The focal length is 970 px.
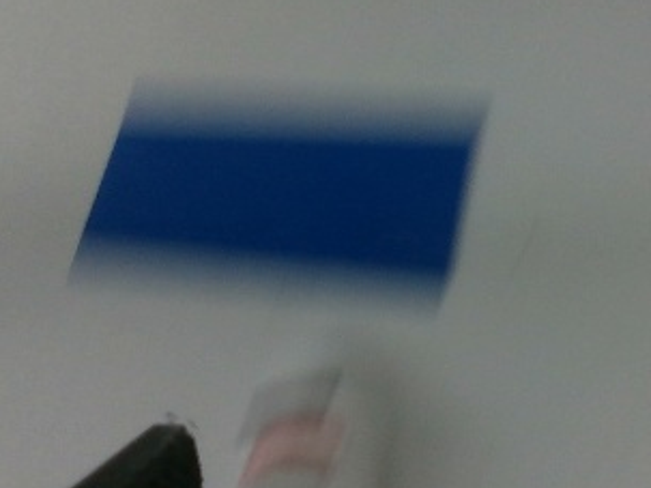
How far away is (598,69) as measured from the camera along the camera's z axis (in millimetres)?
460

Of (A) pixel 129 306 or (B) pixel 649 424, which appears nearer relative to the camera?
(B) pixel 649 424

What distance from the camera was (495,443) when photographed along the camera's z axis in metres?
0.39

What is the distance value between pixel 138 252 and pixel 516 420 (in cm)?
21.0

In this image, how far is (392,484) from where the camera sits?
0.40 meters

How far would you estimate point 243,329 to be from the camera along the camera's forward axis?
17.91 inches

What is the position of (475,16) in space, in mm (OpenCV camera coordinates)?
(78, -119, 502)

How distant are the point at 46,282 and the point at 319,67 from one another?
0.18 m

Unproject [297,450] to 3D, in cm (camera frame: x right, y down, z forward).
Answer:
(-1.1, 7.9, 37.5)

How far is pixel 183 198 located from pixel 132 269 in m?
0.04

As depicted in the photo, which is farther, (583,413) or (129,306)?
(129,306)

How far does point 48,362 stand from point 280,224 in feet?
0.42

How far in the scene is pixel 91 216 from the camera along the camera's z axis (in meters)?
0.52

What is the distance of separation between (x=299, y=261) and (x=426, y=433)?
0.356 ft

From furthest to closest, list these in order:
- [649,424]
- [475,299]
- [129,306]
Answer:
[129,306]
[475,299]
[649,424]

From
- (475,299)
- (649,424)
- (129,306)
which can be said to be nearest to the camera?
(649,424)

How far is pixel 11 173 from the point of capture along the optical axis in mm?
547

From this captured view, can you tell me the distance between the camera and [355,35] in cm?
52.4

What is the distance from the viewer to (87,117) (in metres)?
0.55

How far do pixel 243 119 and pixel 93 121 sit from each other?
0.290 ft

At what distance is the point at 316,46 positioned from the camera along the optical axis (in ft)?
1.73

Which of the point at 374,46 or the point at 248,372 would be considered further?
the point at 374,46

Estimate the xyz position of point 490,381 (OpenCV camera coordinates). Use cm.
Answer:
(6.9, 5.8, 40.2)
